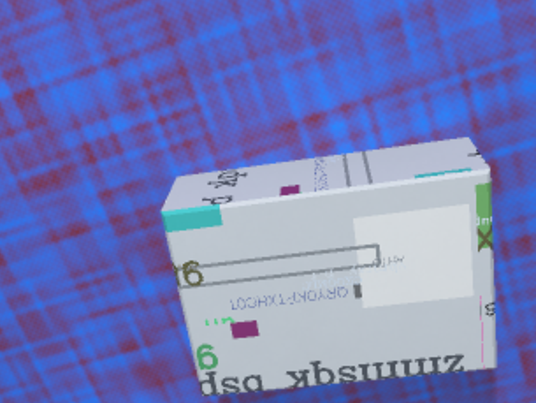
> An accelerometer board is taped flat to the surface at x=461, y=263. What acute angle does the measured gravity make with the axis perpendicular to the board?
Approximately 0 deg.
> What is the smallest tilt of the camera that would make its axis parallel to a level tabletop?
Approximately 69 deg.
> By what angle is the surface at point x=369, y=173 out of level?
Approximately 90 deg.
